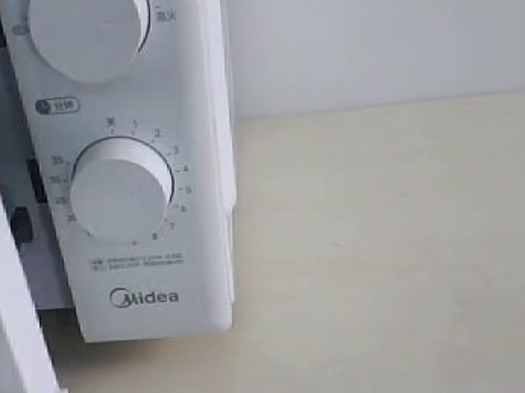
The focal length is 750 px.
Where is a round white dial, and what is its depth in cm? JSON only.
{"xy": [87, 14], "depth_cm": 28.4}
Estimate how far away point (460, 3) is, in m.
0.606
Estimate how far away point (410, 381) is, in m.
0.380
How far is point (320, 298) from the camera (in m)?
0.446
